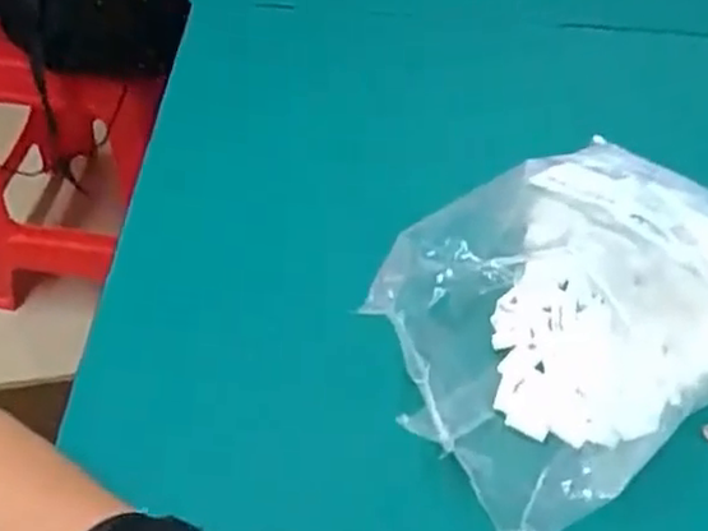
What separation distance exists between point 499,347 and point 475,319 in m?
0.020

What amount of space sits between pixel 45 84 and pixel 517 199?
33.15 inches

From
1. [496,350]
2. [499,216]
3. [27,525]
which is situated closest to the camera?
[27,525]

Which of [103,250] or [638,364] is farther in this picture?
[103,250]

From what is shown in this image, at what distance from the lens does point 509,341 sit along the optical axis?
425 millimetres

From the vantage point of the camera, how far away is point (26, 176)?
1.197 meters

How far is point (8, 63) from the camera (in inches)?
41.93

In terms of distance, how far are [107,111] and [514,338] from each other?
795 millimetres

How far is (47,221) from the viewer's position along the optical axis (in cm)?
126.2

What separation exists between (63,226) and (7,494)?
99.3 centimetres

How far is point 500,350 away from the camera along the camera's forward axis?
0.424 meters

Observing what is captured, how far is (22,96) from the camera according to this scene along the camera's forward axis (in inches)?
42.84

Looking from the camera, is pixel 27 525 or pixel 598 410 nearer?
pixel 27 525

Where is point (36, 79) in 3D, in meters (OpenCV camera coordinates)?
(-0.398, -0.234, 1.057)

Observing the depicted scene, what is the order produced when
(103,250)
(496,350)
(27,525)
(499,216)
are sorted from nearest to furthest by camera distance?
1. (27,525)
2. (499,216)
3. (496,350)
4. (103,250)

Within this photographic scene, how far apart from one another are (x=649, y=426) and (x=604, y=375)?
0.111ft

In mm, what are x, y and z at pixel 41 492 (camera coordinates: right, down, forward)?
(-115, 83, 316)

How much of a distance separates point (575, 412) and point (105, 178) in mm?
906

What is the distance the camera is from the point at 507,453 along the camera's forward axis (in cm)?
38.2

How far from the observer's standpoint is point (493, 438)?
15.25 inches

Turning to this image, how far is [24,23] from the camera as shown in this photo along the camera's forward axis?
128.1 cm

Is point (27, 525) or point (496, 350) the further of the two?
point (496, 350)

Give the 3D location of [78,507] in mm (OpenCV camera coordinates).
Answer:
(-100, 88, 313)
